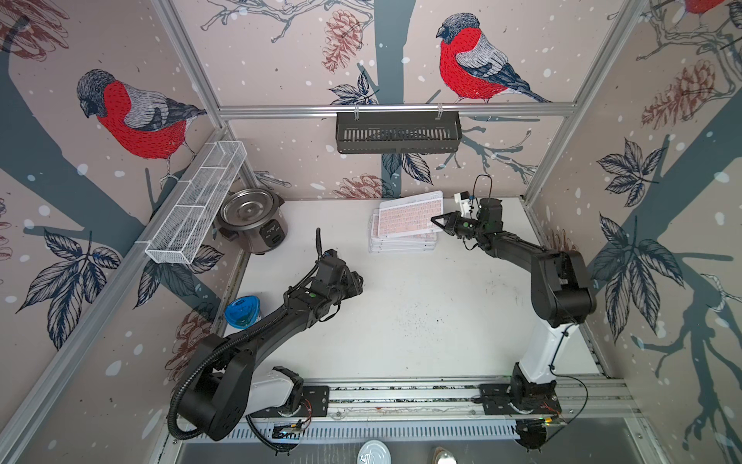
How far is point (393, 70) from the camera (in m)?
0.887
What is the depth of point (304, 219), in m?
1.159
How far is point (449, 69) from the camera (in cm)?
88.6
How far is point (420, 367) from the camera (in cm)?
81.0
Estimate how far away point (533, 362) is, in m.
0.626
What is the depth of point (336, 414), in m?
0.726
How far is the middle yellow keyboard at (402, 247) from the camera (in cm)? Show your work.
Endpoints: (369, 249), (435, 245)
Real size ≈ 24.8 cm
Size in the image = √((435 − 369)² + (249 − 245)²) = 66 px
Focal length ≈ 280 px
Distance = focal length × real size / size in the image = 280 × 24.8 / 66 = 105.2 cm
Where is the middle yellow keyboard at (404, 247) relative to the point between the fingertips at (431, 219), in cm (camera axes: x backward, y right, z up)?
-11.3, -8.0, -10.5
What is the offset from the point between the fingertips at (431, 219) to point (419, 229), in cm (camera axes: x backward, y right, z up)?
-1.8, -3.6, -3.7
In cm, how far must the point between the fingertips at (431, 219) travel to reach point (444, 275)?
21.4
